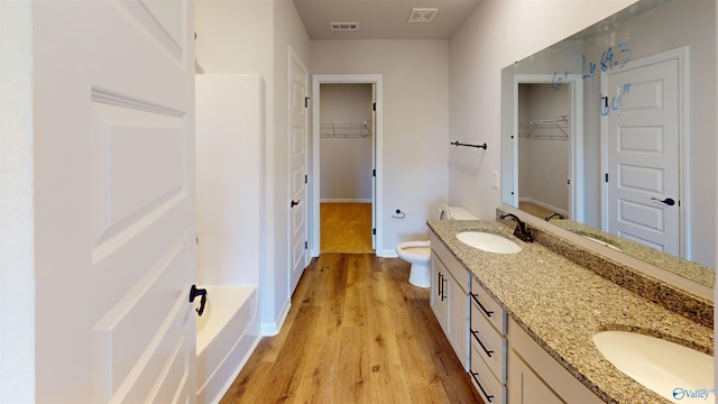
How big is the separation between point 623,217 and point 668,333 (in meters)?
0.59

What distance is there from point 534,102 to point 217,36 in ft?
6.83

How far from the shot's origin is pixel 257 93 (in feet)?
7.86

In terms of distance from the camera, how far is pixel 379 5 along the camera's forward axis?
127 inches

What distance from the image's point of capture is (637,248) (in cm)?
147

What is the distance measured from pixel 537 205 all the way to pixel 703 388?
55.1 inches

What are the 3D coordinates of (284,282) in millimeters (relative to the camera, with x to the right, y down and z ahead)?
(-587, 631, 2932)

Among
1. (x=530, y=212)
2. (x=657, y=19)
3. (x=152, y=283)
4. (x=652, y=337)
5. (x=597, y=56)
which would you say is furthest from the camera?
(x=530, y=212)

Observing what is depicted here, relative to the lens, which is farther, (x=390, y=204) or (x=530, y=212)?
(x=390, y=204)

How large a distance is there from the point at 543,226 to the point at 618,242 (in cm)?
59

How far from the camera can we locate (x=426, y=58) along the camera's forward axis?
14.0ft

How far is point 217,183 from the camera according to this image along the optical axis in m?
2.47

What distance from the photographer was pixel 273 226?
2.60m

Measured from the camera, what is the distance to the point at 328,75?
13.9 ft

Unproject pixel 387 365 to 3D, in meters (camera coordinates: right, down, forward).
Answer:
(0.17, 0.98, 2.23)

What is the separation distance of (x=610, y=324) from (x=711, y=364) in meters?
0.23

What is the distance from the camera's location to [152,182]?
0.78 m

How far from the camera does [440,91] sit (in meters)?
4.28

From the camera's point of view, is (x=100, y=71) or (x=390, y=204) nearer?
(x=100, y=71)

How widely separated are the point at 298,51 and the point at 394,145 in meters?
1.50

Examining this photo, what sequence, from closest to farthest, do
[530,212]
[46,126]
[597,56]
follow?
[46,126] → [597,56] → [530,212]

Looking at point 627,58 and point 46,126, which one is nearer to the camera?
point 46,126

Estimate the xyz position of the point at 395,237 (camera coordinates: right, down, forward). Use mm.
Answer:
(439, 426, 4488)
